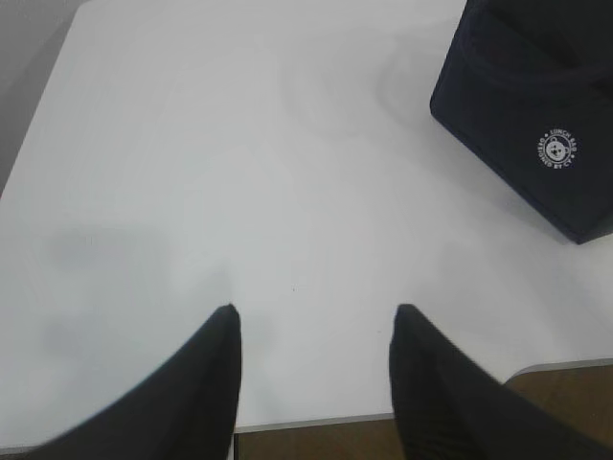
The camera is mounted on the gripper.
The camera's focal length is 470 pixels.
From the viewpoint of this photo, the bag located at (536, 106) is 387 millimetres away.
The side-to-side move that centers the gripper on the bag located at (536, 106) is 183 millimetres right.
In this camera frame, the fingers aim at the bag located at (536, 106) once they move up.
